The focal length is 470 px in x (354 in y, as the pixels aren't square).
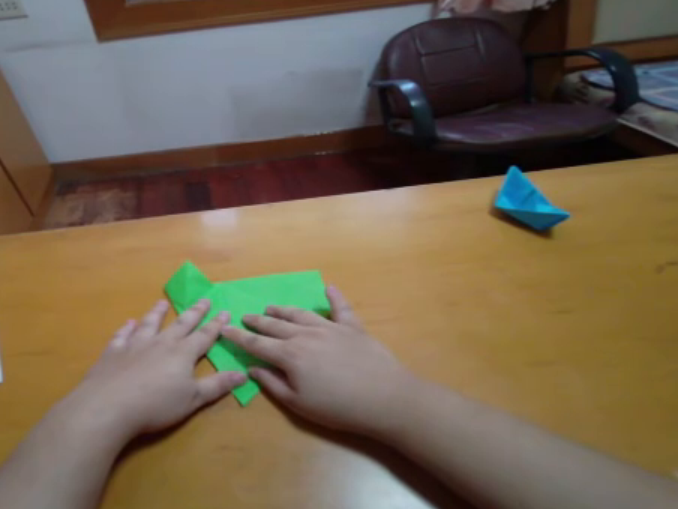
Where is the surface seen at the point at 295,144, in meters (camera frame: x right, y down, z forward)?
(-0.167, -0.601, 1.915)

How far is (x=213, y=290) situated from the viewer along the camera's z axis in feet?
1.57

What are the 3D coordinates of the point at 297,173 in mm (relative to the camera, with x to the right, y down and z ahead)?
(-161, -436, 1902)

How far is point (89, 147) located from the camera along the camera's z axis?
1634mm

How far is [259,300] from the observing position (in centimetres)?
47.1

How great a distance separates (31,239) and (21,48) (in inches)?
53.01

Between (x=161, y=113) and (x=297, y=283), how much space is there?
4.824ft

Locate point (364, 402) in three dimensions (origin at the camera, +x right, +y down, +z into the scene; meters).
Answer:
(0.011, 0.128, 0.359)

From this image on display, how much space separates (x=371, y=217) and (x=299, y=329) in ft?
0.79

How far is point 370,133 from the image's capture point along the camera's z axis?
2.00 m

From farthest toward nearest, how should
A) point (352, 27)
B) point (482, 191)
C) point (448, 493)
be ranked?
point (352, 27) > point (482, 191) > point (448, 493)

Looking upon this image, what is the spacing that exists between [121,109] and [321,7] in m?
0.86

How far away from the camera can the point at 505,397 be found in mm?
432

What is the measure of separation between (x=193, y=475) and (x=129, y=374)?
9.9cm

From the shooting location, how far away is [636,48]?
1.89 meters

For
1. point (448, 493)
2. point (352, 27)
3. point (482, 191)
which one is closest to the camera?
point (448, 493)

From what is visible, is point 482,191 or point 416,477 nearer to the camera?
point 416,477

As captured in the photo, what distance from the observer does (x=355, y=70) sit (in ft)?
5.74

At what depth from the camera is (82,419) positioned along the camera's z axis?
11.79 inches

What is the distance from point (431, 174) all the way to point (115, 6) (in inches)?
58.79

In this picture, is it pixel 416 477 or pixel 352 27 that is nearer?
pixel 416 477

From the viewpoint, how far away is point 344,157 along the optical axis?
6.446 ft

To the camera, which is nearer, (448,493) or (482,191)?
(448,493)
